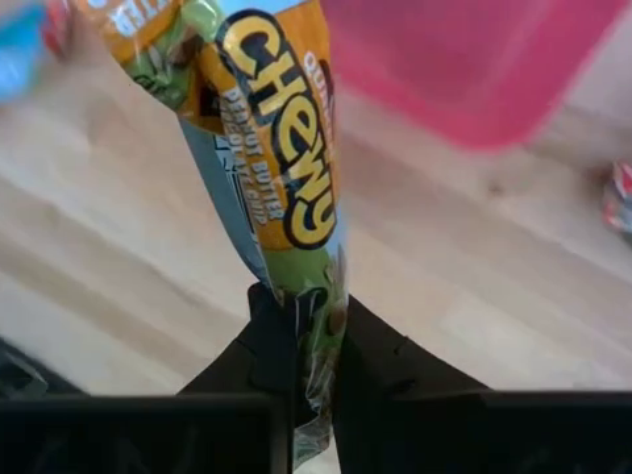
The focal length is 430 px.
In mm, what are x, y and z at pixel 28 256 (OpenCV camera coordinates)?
(-209, 14, 293)

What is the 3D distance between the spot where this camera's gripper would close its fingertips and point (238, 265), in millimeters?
158

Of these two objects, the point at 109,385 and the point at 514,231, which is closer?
the point at 514,231

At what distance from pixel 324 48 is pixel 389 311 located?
20.1cm

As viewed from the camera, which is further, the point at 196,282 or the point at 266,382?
the point at 196,282

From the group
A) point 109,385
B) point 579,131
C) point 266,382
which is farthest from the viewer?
point 109,385

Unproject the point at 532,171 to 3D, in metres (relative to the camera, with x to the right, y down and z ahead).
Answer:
(0.102, -0.031, 0.213)

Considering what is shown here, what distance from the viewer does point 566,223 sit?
0.217m

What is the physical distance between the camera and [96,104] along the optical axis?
0.802 ft

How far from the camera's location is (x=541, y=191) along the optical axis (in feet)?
0.704

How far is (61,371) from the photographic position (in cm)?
32.3

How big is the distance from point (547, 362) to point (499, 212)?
0.089 m

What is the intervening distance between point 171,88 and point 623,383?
0.271 meters

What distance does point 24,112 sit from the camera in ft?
0.840

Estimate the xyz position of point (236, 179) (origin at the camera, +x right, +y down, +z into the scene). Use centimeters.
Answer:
(-1.3, -0.9, 6.9)

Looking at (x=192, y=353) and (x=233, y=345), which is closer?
(x=233, y=345)

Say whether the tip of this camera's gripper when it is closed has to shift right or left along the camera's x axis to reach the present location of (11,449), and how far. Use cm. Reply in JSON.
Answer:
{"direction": "left", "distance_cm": 2.5}

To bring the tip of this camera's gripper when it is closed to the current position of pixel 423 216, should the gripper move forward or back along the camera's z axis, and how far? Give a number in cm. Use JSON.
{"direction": "forward", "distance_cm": 12.0}

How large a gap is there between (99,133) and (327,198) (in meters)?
0.230

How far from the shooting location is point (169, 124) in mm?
240

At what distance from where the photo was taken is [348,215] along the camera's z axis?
0.237 m

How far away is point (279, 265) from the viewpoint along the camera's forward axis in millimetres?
75

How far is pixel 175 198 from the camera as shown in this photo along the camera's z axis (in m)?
0.254

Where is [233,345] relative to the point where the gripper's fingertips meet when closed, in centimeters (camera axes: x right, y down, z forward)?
(-1.4, 0.0, -3.7)

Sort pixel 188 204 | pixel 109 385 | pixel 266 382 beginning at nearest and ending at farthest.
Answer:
pixel 266 382 < pixel 188 204 < pixel 109 385

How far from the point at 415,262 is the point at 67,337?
0.854 feet
